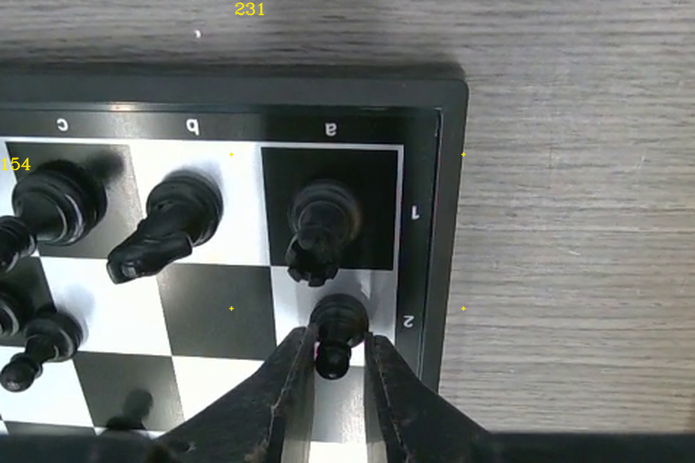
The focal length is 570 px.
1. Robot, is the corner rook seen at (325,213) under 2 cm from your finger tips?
No.
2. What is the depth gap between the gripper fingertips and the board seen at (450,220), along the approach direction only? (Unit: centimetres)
1.7 cm forward.
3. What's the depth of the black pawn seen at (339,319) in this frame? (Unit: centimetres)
That's 14.8 cm.
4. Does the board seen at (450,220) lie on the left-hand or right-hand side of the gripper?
Easy: right.
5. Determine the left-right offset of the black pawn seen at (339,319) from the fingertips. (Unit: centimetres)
About 0.1 cm right.
